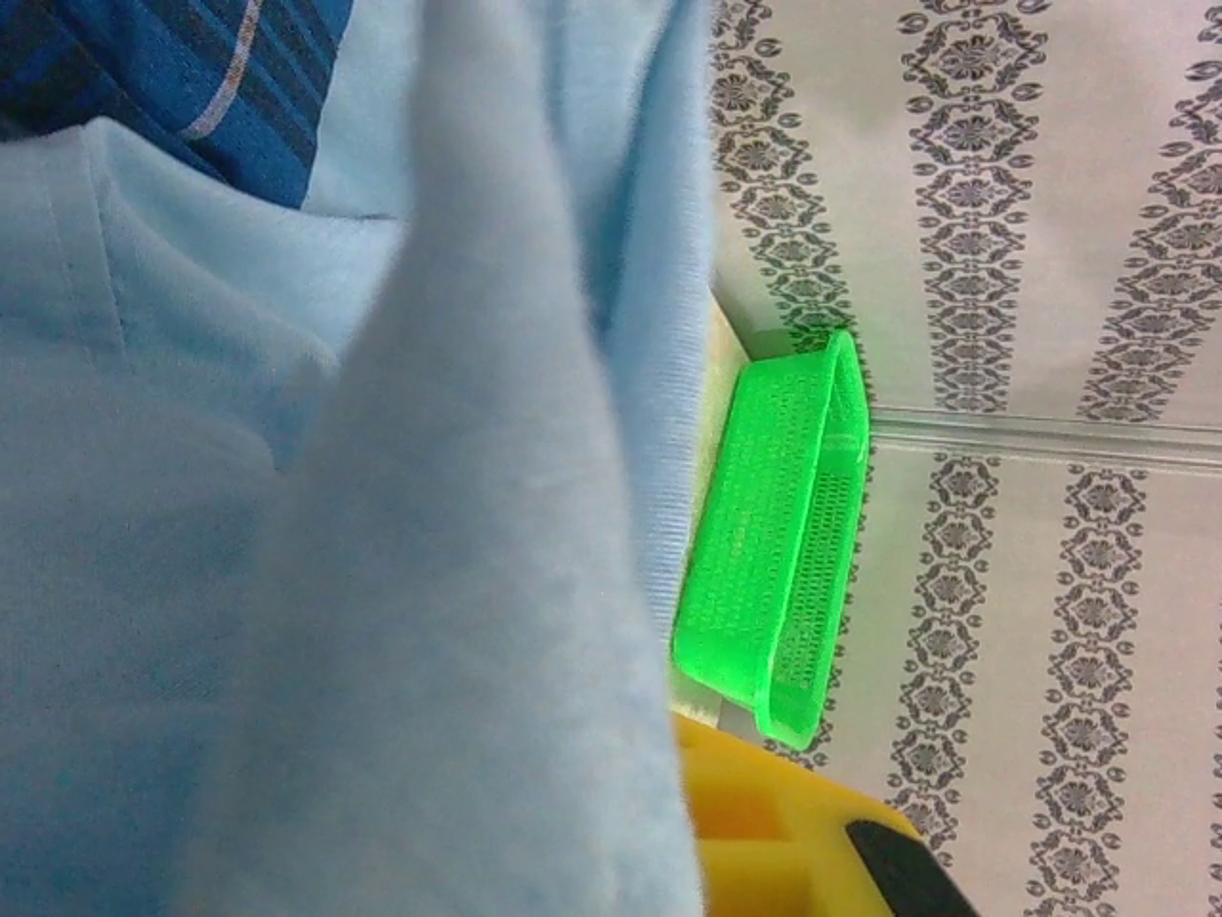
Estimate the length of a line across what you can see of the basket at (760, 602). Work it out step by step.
True size ≈ 31.3 cm
Edges: (742, 704), (808, 353)
Size in pixels = √((808 − 742)² + (704 − 353)²) = 357 px
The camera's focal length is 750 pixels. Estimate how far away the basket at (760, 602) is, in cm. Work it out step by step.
Depth = focal length × true size / size in pixels = 750 × 31.3 / 357 = 65.8 cm
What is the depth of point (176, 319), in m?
0.155
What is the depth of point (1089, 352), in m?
0.655
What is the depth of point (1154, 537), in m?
0.747
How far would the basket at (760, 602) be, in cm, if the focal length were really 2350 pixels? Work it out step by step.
Depth = focal length × true size / size in pixels = 2350 × 31.3 / 357 = 206.0 cm
